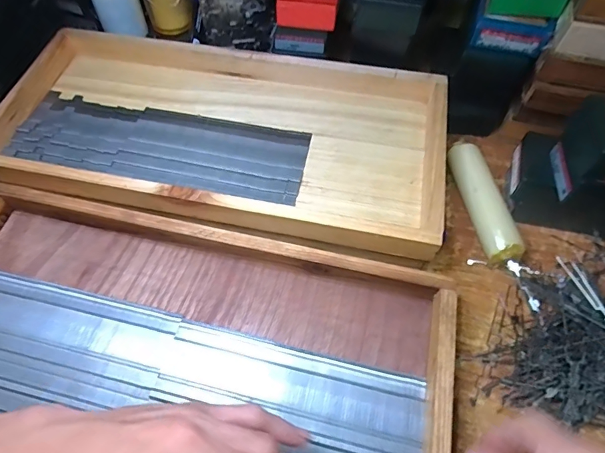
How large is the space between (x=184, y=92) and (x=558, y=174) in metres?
0.372

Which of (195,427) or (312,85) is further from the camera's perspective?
(312,85)

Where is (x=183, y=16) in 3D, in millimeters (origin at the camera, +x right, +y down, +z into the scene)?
(-148, -262, 518)

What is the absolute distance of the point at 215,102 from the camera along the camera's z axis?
456 millimetres

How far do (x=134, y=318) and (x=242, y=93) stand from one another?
26.2 centimetres

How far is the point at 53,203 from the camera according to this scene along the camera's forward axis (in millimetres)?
385

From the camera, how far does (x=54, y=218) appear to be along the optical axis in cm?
39.8

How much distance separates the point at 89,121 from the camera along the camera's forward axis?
0.434 meters

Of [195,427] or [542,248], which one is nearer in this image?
[195,427]

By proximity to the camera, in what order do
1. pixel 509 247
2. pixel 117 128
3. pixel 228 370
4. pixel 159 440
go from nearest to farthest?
pixel 159 440
pixel 228 370
pixel 509 247
pixel 117 128

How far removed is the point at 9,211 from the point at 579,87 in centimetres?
54.7

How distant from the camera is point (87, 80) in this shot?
470mm

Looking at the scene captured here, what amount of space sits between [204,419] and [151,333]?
135 millimetres

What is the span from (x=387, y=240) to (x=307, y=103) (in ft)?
0.621

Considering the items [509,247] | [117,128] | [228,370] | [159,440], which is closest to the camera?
[159,440]

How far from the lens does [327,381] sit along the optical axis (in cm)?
33.0

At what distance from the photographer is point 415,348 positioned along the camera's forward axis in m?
0.350

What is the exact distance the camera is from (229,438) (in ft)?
0.751

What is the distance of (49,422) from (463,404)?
11.32 inches

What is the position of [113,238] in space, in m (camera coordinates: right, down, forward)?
(-0.183, 0.011, 0.396)

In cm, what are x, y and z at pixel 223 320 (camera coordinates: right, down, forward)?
(-6.8, 8.0, 35.8)

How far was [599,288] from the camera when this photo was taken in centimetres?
38.3

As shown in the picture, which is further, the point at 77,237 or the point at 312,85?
the point at 312,85
